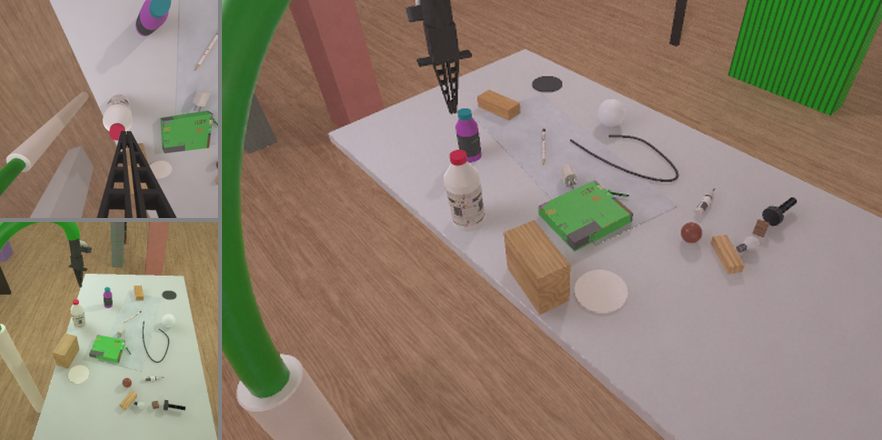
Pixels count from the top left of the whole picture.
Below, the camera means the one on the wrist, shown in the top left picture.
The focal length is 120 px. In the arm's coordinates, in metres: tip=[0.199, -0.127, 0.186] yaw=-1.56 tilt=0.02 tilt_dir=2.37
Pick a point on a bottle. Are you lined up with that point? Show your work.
Bottle: pixel (117, 115)
Where the gripper would land: (122, 90)
Gap right in the image ≈ -0.011 m
Gap up in the image ≈ -0.019 m
Image right, in the arm's axes = (cos(yaw), sin(yaw)) = (cos(-1.56), sin(-1.56)) = (0.011, -1.000)
Image up, in the arm's axes = (-sin(yaw), cos(yaw)) = (1.000, 0.011)
Move = gap right · image right + gap up · image up = -0.011 · (0.011, -1.000) + (-0.019) · (1.000, 0.011) = (-0.019, 0.011) m
Target = tip + move = (0.199, -0.127) + (-0.019, 0.011) = (0.180, -0.116) m
Distance to move = √((-0.019)² + 0.011²) = 0.022 m
Lined up (within 0.02 m)? 0.022 ≥ 0.02, so no
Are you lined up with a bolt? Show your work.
Bolt: pixel (216, 123)
Where the gripper would land: (122, 90)
Gap right in the image ≈ 0.293 m
Gap up in the image ≈ -0.097 m
Image right, in the arm's axes = (cos(yaw), sin(yaw)) = (cos(-1.56), sin(-1.56)) = (0.011, -1.000)
Image up, in the arm's axes = (-sin(yaw), cos(yaw)) = (1.000, 0.011)
Move = gap right · image right + gap up · image up = 0.293 · (0.011, -1.000) + (-0.097) · (1.000, 0.011) = (-0.094, -0.294) m
Target = tip + move = (0.199, -0.127) + (-0.094, -0.294) = (0.105, -0.421) m
Distance to move = √((-0.094)² + (-0.294)²) = 0.309 m
Lined up (within 0.02 m)? 0.309 ≥ 0.02, so no
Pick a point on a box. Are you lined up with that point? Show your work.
Box: pixel (186, 132)
Where the gripper would land: (122, 90)
Gap right in the image ≈ 0.198 m
Gap up in the image ≈ -0.119 m
Image right, in the arm's axes = (cos(yaw), sin(yaw)) = (cos(-1.56), sin(-1.56)) = (0.011, -1.000)
Image up, in the arm's axes = (-sin(yaw), cos(yaw)) = (1.000, 0.011)
Move = gap right · image right + gap up · image up = 0.198 · (0.011, -1.000) + (-0.119) · (1.000, 0.011) = (-0.117, -0.199) m
Target = tip + move = (0.199, -0.127) + (-0.117, -0.199) = (0.082, -0.326) m
Distance to move = √((-0.117)² + (-0.199)²) = 0.231 m
Lined up (within 0.02 m)? 0.231 ≥ 0.02, so no
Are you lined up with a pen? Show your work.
Pen: pixel (215, 38)
Where the gripper would land: (122, 90)
Gap right in the image ≈ 0.219 m
Gap up in the image ≈ 0.133 m
Image right, in the arm's axes = (cos(yaw), sin(yaw)) = (cos(-1.56), sin(-1.56)) = (0.011, -1.000)
Image up, in the arm's axes = (-sin(yaw), cos(yaw)) = (1.000, 0.011)
Move = gap right · image right + gap up · image up = 0.219 · (0.011, -1.000) + 0.133 · (1.000, 0.011) = (0.135, -0.218) m
Target = tip + move = (0.199, -0.127) + (0.135, -0.218) = (0.334, -0.345) m
Distance to move = √(0.135² + (-0.218)²) = 0.256 m
Lined up (within 0.02 m)? 0.256 ≥ 0.02, so no
